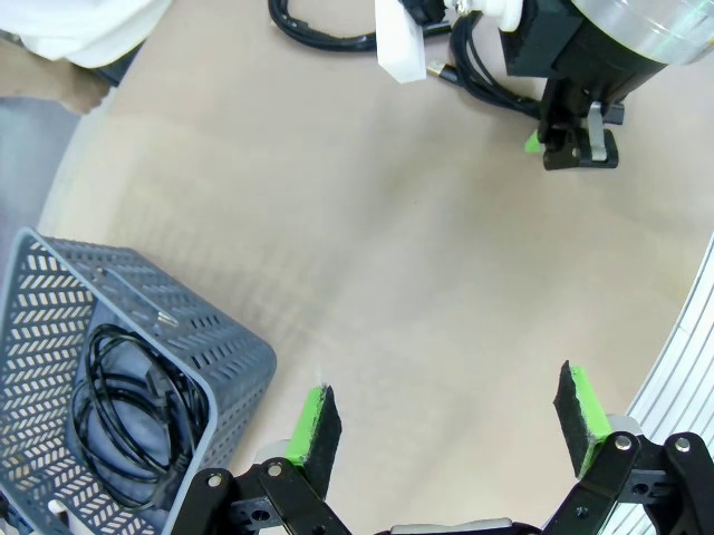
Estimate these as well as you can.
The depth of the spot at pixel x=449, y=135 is 0.306 m.
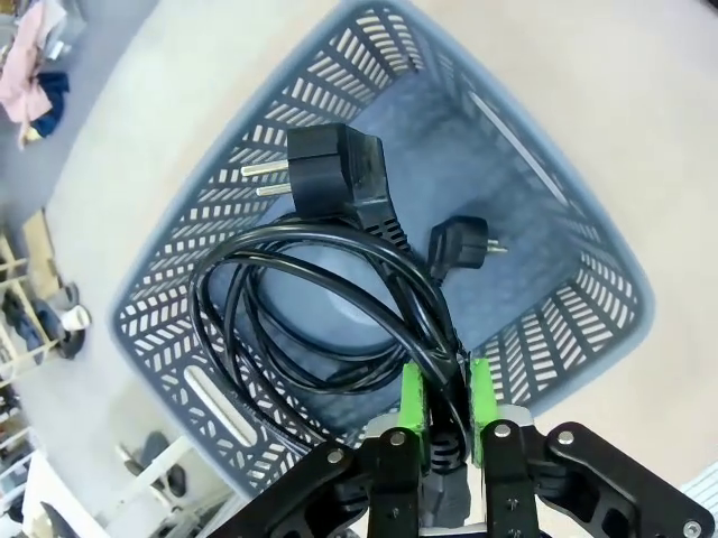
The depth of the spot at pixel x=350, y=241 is 0.125 m.
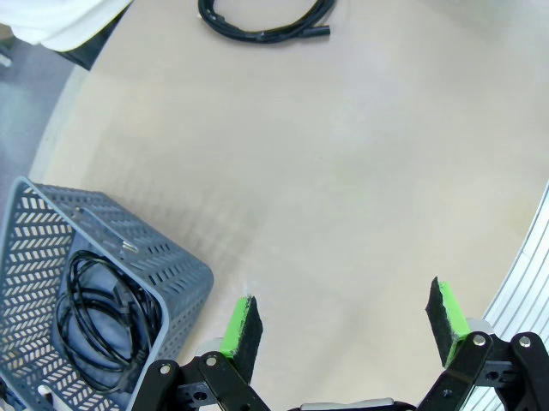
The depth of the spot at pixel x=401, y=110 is 0.298 m.
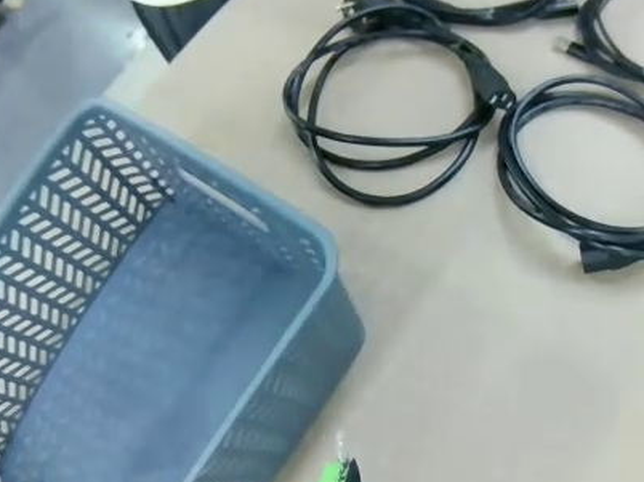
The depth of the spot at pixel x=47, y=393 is 0.425 m.
